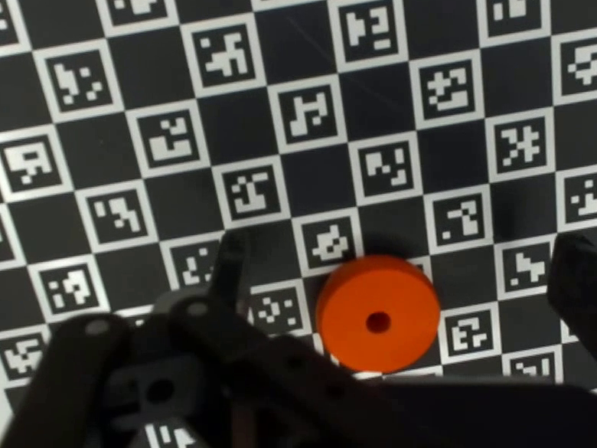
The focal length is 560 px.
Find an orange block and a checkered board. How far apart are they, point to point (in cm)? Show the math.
Orange block: at (377, 290), depth ≈ 16.4 cm
Checkered board: at (317, 175), depth ≈ 16.4 cm
Difference across the image ≈ 3.8 cm
Depth difference = 16.4 - 16.4 = 0.0 cm
Straight-line distance = √(difference across the image² + depth difference²) = √(3.8² + 0.0²) = 3.8 cm
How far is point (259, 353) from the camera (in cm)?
9.3
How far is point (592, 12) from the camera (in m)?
0.154
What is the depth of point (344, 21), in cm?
15.1
